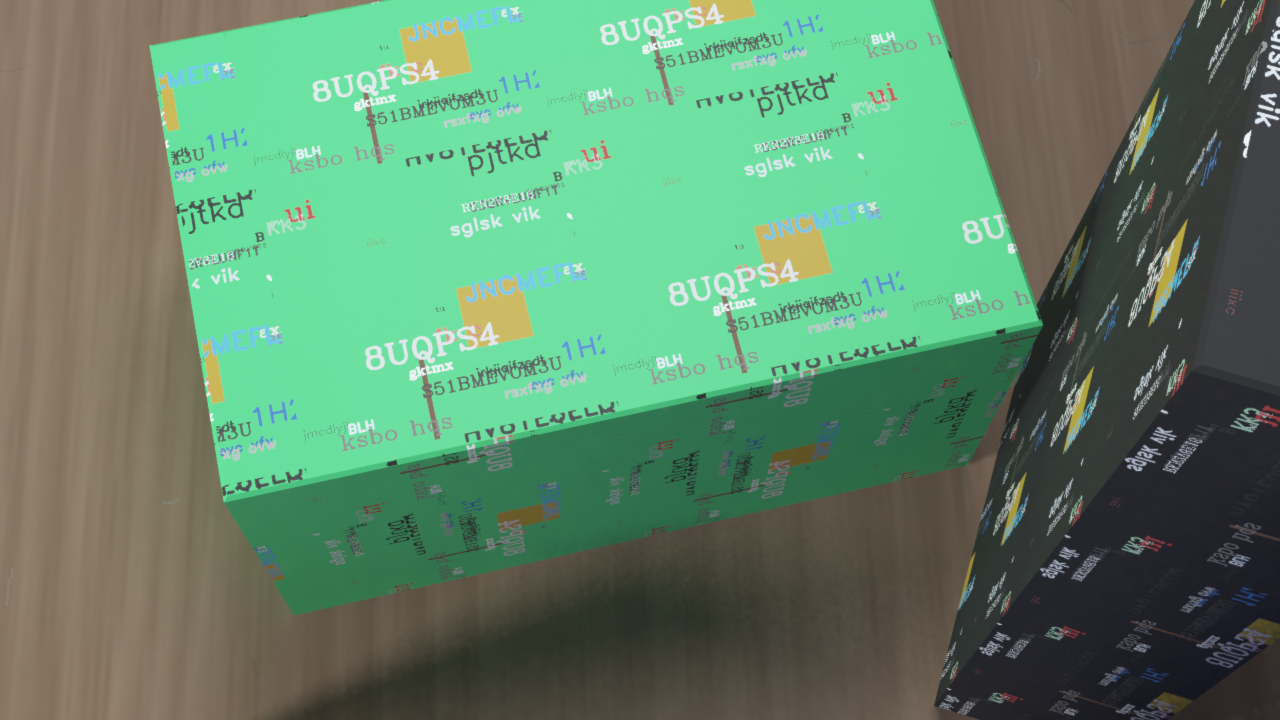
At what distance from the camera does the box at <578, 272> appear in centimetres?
Approximately 35.5 cm
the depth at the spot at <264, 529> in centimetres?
Approximately 35.7 cm
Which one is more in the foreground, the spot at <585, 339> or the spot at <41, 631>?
The spot at <585, 339>
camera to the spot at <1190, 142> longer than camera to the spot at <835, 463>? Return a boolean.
False
